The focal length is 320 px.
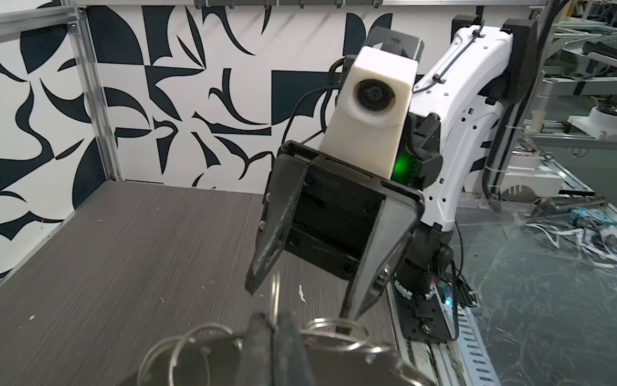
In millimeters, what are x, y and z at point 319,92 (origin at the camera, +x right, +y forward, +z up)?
(24, 764, 231)

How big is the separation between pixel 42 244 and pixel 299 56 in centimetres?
69.6

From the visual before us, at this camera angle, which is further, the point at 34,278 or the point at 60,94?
the point at 60,94

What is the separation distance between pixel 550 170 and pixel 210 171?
88.2 cm

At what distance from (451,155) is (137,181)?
83.8cm

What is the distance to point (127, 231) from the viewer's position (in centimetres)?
68.8

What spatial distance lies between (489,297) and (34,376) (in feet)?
2.391

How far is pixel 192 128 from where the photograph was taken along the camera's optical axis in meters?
0.821

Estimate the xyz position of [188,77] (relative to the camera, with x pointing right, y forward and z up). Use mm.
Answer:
(-303, 748, 275)

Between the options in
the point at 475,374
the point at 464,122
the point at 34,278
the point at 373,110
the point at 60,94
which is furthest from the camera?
the point at 60,94

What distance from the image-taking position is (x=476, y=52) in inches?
16.48

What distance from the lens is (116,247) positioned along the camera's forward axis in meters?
0.648

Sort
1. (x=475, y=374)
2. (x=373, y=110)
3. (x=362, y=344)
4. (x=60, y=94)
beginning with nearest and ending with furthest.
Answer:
(x=362, y=344) < (x=373, y=110) < (x=475, y=374) < (x=60, y=94)

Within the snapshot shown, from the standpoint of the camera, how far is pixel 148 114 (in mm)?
802

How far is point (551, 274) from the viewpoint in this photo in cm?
68.4

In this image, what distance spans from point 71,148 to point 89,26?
0.287 meters

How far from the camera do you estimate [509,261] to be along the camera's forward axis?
2.306 ft

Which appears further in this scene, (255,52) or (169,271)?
(255,52)

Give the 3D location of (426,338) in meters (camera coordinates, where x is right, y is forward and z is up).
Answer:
(0.175, 0.549, -0.203)

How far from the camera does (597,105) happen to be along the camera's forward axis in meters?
1.179

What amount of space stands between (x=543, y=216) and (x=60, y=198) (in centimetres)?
113.7

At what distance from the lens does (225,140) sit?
837 millimetres

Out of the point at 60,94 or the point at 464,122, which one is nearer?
the point at 464,122
